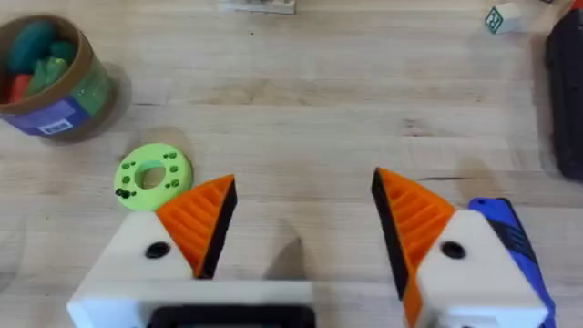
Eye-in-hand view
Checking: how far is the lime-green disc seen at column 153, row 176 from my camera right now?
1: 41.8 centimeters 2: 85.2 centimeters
1
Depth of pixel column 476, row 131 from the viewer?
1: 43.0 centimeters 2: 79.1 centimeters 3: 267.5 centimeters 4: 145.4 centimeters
1
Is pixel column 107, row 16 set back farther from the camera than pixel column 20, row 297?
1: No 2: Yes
2
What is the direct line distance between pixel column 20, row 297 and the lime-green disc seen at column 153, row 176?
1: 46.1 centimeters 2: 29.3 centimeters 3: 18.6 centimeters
3
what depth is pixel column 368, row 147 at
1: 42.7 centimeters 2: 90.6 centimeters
1
